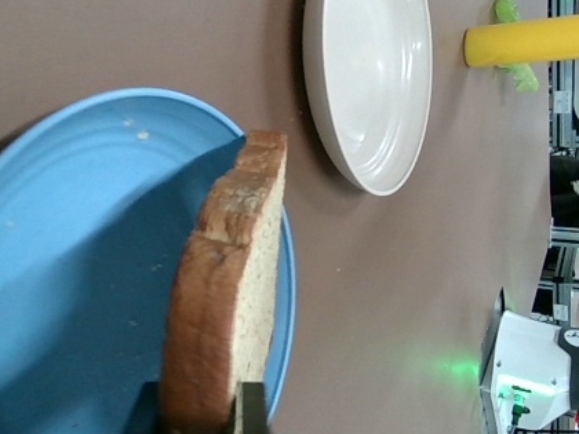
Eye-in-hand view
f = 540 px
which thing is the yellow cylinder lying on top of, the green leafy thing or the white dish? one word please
leafy
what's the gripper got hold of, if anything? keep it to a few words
a slice of bread
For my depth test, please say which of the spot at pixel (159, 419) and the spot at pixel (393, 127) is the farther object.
the spot at pixel (393, 127)
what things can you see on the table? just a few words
bread, blue plate, white bowl, yellow cylinder, lettuce-like green thing, white device
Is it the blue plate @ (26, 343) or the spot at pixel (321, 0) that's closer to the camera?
the blue plate @ (26, 343)
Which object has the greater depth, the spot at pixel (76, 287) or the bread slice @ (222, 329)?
the spot at pixel (76, 287)
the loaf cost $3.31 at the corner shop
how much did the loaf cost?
the loaf cost $3.31.
